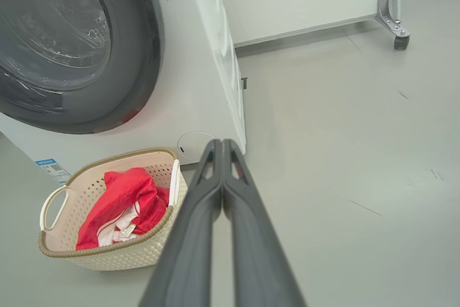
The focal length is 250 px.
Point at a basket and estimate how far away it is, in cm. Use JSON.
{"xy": [134, 253], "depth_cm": 43.8}
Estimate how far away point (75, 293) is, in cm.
51.2
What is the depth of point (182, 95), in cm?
52.0
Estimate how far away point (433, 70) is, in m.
0.720
